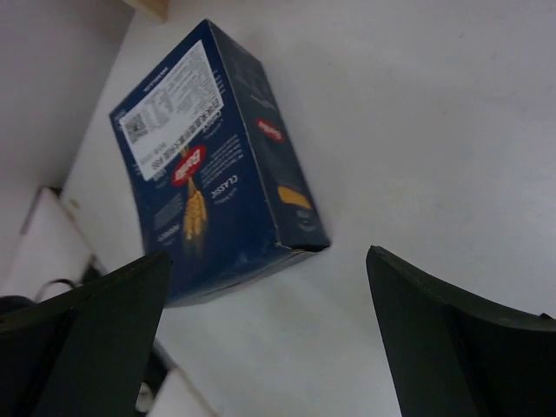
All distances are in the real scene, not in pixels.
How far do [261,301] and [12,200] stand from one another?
0.479 m

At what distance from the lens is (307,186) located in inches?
11.25

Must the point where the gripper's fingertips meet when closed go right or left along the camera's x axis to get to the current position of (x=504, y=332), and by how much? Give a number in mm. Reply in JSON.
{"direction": "right", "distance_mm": 44}

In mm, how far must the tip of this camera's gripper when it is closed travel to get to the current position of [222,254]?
90

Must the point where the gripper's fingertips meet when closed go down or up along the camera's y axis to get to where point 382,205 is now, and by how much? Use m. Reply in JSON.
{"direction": "up", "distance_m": 0.023}

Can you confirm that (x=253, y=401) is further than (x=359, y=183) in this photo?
Yes

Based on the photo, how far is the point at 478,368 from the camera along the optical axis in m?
0.066

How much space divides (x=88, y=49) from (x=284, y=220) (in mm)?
476

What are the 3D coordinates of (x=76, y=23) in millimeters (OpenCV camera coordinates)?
(-289, -265, 481)

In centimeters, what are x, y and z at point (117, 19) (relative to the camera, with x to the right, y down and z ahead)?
(-24.6, -29.1, 51.5)

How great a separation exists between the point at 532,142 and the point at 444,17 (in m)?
0.109

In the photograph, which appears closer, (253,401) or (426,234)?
(426,234)

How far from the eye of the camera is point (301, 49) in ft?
1.009

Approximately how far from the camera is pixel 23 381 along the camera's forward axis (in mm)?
65

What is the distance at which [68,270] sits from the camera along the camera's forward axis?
18.90 inches

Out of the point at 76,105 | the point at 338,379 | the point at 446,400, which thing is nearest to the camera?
the point at 446,400

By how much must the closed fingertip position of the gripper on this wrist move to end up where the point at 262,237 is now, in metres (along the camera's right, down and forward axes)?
(-0.005, -0.003, 0.067)

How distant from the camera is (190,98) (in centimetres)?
27.3

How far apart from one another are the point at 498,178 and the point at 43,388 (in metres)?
0.241

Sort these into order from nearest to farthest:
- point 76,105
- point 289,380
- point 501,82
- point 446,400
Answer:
point 446,400 < point 501,82 < point 289,380 < point 76,105

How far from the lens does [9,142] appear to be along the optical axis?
1.625 ft

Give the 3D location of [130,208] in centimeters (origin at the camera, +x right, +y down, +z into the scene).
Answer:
(-18.4, -0.4, 42.3)

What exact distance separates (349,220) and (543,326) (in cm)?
20.3

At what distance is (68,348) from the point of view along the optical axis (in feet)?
0.255

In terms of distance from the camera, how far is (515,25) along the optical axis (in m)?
0.217

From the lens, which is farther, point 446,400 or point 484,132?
point 484,132

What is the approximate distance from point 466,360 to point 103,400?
9.2 centimetres
